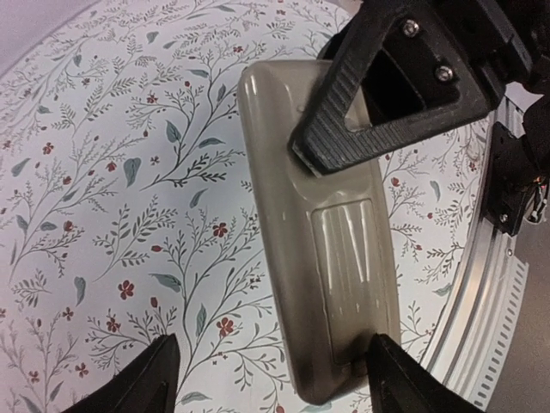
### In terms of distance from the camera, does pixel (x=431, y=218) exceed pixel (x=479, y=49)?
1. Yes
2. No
1. Yes

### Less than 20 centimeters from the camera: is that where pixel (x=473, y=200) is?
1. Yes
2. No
2. No

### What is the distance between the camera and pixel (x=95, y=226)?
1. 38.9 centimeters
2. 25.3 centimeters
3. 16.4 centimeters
2. 25.3 centimeters

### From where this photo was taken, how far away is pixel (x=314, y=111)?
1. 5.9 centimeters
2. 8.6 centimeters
2. 8.6 centimeters

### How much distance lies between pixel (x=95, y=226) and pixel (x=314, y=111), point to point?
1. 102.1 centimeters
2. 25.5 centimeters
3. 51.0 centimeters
2. 25.5 centimeters

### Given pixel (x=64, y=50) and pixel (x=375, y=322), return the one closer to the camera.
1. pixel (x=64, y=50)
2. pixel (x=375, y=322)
2. pixel (x=375, y=322)

